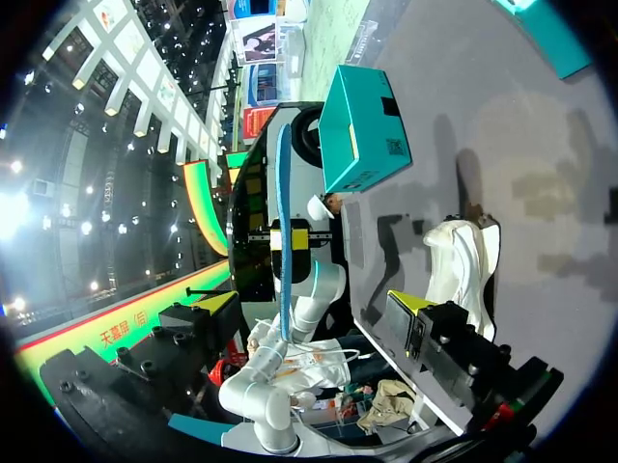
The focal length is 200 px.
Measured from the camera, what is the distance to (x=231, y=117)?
6822 millimetres

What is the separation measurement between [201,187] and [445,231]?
294.03 inches

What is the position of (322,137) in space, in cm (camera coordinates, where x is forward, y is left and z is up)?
(78.1, -3.4, 34.4)

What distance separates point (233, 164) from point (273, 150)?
15.002ft

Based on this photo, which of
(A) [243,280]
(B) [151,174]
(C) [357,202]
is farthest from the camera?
(B) [151,174]

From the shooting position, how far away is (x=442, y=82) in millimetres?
263

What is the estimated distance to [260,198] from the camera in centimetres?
275.6

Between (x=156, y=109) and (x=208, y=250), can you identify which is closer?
(x=156, y=109)

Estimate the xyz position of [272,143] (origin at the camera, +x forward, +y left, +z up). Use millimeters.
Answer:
(2738, 581, 1131)

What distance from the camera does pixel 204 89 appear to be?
599.6cm

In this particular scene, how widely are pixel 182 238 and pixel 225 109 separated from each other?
5.24 meters

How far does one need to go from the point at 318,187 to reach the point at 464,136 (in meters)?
2.55

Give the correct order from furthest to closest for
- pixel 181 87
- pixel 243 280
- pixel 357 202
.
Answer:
pixel 181 87 > pixel 243 280 > pixel 357 202

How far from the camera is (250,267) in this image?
2715 mm

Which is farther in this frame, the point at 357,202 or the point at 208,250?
the point at 208,250

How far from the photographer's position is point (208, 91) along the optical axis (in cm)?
612.6

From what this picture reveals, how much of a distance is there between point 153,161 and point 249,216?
16.787 feet

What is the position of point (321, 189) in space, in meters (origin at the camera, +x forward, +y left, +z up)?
(2.778, -0.103, 0.449)

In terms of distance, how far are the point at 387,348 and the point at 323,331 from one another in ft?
7.29

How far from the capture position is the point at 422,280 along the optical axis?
424 millimetres

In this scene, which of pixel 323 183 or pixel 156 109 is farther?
pixel 156 109

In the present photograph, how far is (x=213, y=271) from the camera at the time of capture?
6.70 meters

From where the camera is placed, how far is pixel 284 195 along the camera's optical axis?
21.8 centimetres
